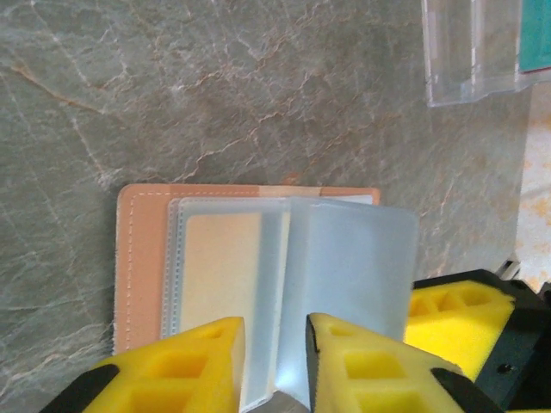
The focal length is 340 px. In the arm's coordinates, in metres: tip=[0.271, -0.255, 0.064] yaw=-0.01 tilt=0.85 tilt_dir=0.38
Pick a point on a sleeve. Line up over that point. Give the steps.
Sleeve: pixel (344, 259)
Going straight down, the gripper lands at: (192, 291)
Error right in the picture ≈ 0.053 m
Error up in the picture ≈ 0.006 m
Picture right, in the arm's axes = (cos(yaw), sin(yaw)) = (cos(-0.01), sin(-0.01)) = (1.000, -0.010)
Picture up, in the arm's axes = (-sin(yaw), cos(yaw)) = (0.010, 1.000)
Move = error right * picture right + error up * picture up = 0.053 * (1.000, -0.010) + 0.006 * (0.010, 1.000) = (0.053, 0.005) m
Target = tip + move = (0.271, -0.255) + (0.053, 0.005) = (0.324, -0.250) m
Length of the move = sqrt(0.053^2 + 0.005^2) = 0.053 m
Already lined up (within 0.02 m)? 0.053 >= 0.02, so no
